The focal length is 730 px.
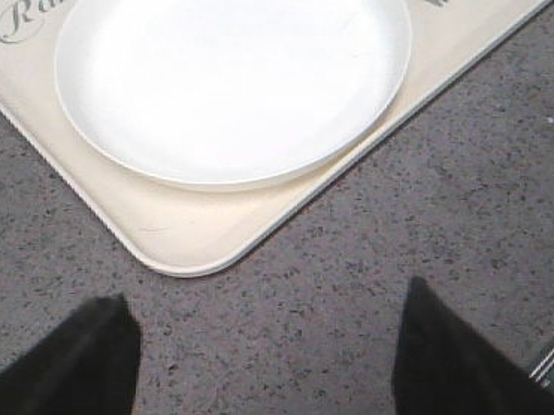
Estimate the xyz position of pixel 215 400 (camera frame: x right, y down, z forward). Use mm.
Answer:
(-24, 77, 295)

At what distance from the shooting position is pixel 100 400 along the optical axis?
4.08 inches

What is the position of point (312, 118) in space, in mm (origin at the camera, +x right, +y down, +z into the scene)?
(18, -44, 362)

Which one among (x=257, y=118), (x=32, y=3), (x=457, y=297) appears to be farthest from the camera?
(x=32, y=3)

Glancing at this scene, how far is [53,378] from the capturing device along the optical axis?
8.9 centimetres

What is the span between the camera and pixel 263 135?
1.178 ft

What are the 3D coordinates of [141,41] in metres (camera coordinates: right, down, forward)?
(-0.076, -0.093, 0.403)

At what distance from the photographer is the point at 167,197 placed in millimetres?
348

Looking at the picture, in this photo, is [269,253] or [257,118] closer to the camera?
[269,253]

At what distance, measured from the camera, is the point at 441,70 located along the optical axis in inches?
14.78

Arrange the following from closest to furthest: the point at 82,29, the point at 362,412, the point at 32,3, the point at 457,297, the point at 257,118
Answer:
the point at 362,412 < the point at 457,297 < the point at 257,118 < the point at 82,29 < the point at 32,3

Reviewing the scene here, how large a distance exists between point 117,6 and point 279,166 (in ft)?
0.47

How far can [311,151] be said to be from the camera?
351mm

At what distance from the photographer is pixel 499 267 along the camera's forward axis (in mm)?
315

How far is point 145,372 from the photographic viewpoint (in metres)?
0.30

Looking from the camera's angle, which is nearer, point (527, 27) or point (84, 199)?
point (84, 199)

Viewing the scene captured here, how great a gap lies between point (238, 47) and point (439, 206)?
141 millimetres

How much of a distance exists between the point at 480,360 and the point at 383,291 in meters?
0.22

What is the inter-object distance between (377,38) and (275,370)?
18.4cm

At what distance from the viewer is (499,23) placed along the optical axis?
39.0 centimetres

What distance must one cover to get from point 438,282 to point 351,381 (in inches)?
2.24

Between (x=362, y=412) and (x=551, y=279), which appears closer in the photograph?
(x=362, y=412)

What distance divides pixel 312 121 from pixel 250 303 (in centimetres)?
10.0
